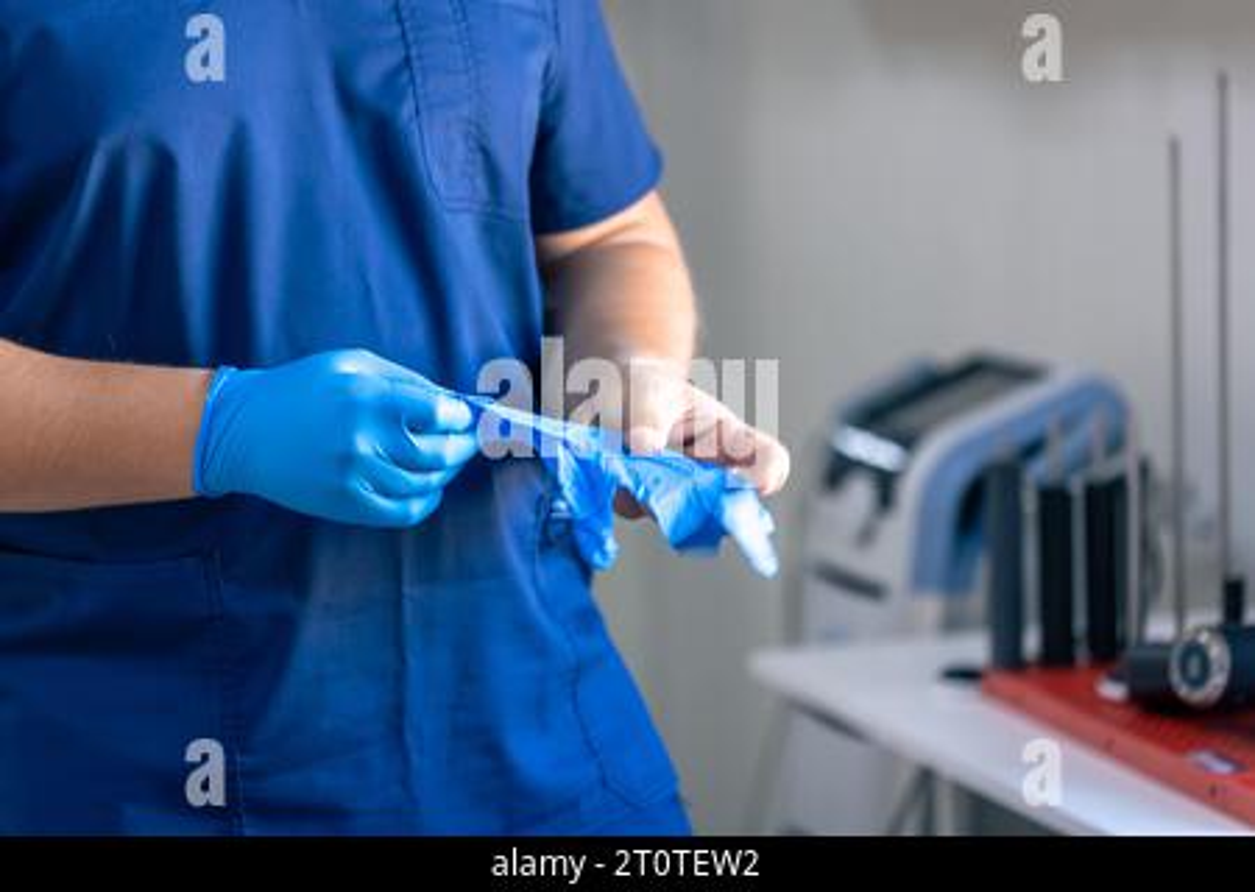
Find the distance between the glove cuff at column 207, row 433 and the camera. Approximately 1.85 m.
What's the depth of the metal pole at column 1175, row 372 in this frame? Approximately 2.36 m.
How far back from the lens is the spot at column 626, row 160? Approximately 2.13 m.
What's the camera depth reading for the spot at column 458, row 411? Approximately 1.83 m.
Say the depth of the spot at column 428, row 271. Approximately 1.98 m.
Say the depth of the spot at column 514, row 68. Approximately 1.99 m.
